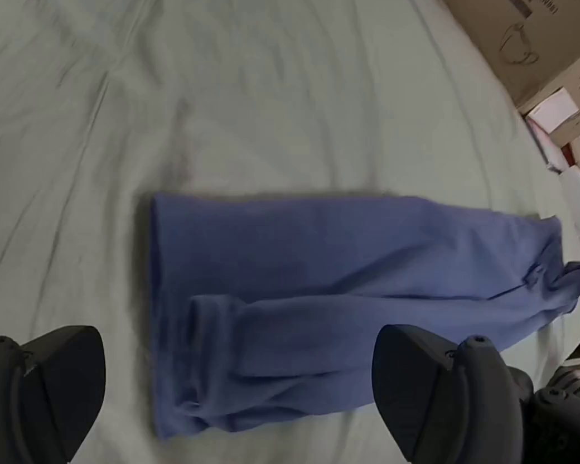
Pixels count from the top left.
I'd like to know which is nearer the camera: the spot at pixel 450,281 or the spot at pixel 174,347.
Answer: The spot at pixel 174,347.
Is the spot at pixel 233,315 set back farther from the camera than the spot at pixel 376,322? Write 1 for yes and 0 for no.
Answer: 0
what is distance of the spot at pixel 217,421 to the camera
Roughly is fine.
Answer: Approximately 163mm.
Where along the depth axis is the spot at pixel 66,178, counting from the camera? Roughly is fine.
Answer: Approximately 164mm.
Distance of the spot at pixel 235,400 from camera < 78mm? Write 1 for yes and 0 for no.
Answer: 0
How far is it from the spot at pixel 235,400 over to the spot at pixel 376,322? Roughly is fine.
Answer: Approximately 107mm.
